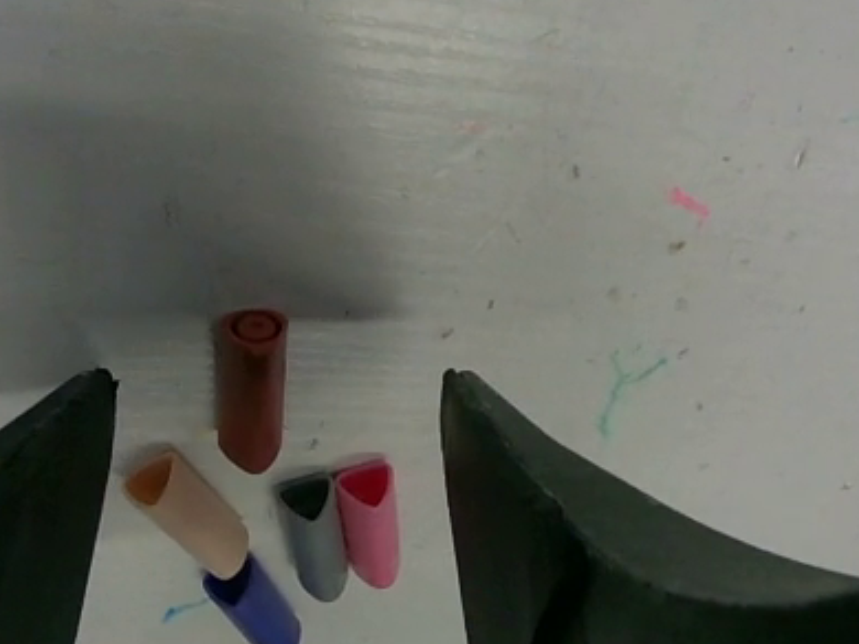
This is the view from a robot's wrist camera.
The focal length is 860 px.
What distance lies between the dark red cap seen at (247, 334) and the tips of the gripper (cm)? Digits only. 1.2
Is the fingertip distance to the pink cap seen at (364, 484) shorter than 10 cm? yes
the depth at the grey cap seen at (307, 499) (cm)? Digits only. 17.9
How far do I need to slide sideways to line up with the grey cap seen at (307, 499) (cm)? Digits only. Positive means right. 0.2
